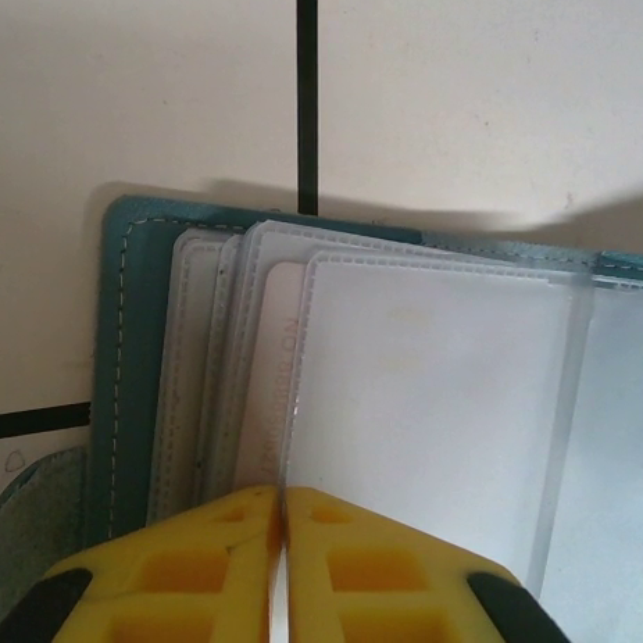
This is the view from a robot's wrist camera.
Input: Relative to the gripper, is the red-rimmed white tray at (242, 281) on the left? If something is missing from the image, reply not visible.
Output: not visible
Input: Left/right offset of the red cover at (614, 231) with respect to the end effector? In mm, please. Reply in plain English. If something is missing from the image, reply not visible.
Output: not visible
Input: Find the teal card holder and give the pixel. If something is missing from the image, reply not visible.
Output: (127, 364)
